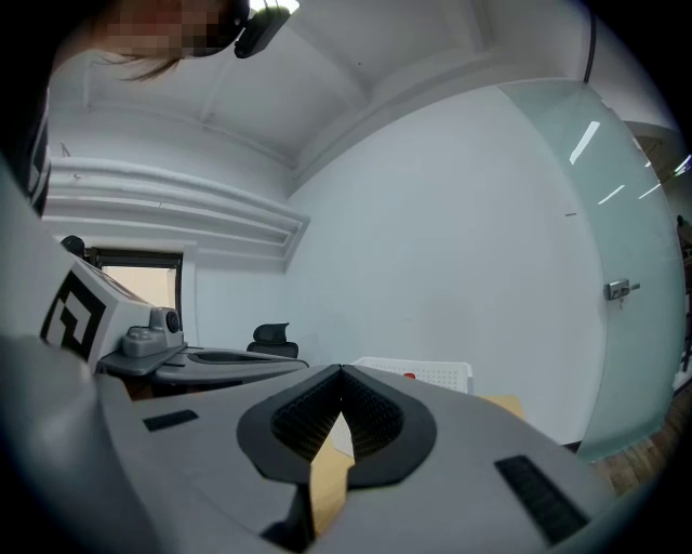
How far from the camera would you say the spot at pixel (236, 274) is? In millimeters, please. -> Depth: 1369 mm.
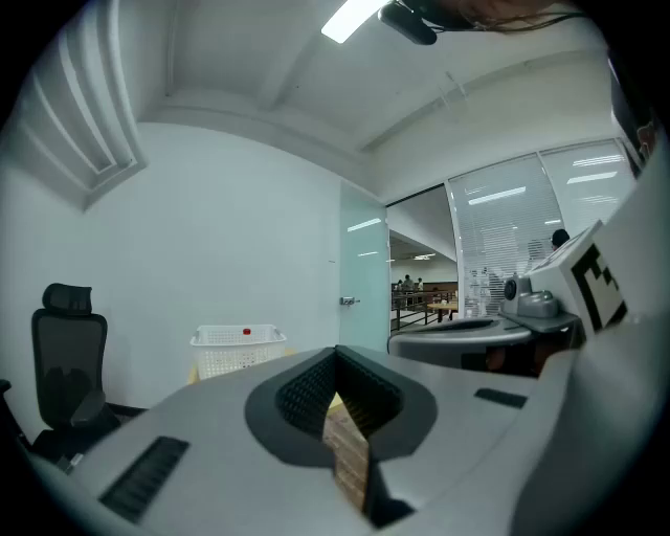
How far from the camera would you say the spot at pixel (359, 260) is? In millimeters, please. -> Depth: 1885 mm.
